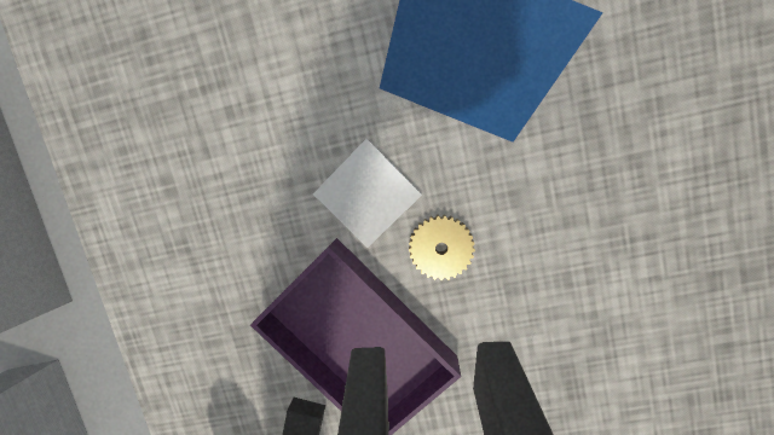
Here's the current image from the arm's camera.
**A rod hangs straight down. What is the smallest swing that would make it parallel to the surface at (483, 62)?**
44°

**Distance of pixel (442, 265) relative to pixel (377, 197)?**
72 millimetres

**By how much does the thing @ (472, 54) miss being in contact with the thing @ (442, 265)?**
68 millimetres

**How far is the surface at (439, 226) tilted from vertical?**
89°

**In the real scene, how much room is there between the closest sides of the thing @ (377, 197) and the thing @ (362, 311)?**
13 millimetres

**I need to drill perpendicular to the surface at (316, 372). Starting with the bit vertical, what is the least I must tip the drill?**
89°

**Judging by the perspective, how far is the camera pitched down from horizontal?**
79°

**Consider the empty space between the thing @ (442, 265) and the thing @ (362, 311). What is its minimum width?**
30 millimetres

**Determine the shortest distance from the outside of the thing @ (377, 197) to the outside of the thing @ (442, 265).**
15 millimetres

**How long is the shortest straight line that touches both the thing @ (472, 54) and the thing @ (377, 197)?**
38 millimetres

